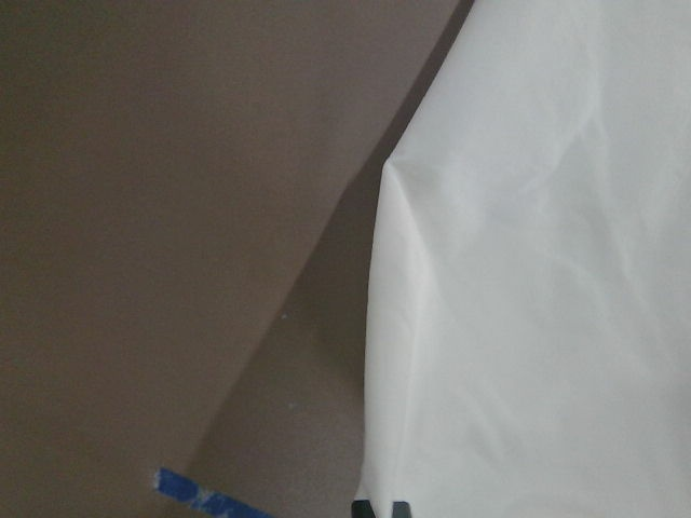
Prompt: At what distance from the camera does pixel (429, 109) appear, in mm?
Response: 224mm

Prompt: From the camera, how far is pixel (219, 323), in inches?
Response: 8.5in

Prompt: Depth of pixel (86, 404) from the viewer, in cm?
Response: 20.7cm

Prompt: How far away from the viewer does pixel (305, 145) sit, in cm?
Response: 21.8cm

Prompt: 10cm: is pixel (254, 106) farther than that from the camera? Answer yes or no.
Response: Yes

